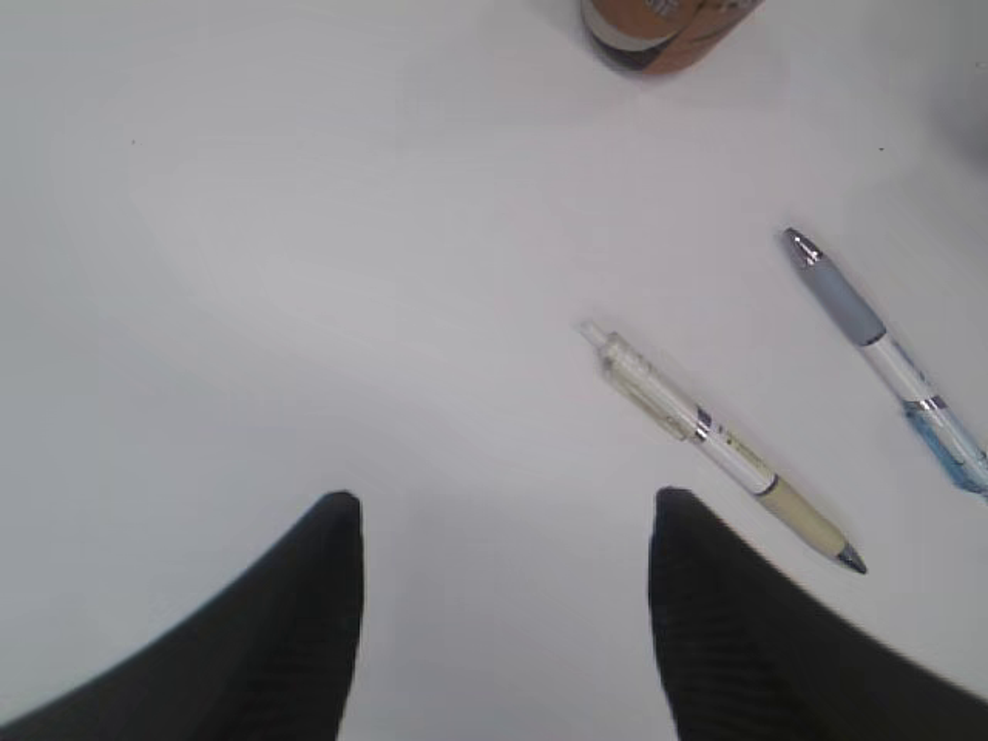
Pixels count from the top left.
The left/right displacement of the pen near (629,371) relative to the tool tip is 0.05 m right.
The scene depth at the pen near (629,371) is 0.28 m.
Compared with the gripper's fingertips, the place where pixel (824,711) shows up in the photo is lower.
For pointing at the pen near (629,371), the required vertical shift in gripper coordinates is down.
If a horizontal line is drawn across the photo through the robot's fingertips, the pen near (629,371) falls above it.
